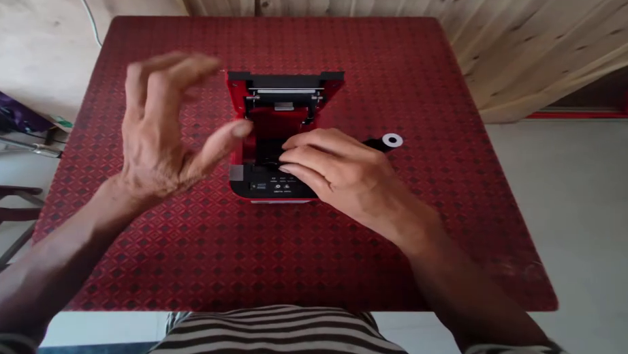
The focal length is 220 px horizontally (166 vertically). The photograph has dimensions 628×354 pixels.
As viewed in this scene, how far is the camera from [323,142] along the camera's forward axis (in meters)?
0.194

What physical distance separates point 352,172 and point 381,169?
0.084 ft

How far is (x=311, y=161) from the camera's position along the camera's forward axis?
185 mm

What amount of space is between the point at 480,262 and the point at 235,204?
1.213ft

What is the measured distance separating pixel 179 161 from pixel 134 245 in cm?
24.2

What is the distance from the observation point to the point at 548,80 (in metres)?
1.096

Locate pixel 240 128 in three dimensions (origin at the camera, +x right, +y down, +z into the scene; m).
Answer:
(-0.051, -0.045, 0.145)

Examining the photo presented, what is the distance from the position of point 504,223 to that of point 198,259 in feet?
1.520

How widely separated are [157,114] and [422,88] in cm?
48.6

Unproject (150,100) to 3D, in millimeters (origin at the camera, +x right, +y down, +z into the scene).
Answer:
(-99, -63, 112)

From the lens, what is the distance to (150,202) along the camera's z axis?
0.161 m

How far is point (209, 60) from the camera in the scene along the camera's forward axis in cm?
12.7

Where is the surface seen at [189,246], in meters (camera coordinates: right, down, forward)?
(-0.174, 0.131, 0.283)

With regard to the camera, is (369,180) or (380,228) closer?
(369,180)

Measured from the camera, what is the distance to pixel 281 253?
1.032ft

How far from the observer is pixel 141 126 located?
118 millimetres

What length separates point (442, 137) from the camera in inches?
17.41

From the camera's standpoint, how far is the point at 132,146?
127 mm

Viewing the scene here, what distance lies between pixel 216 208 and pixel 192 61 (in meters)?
0.257
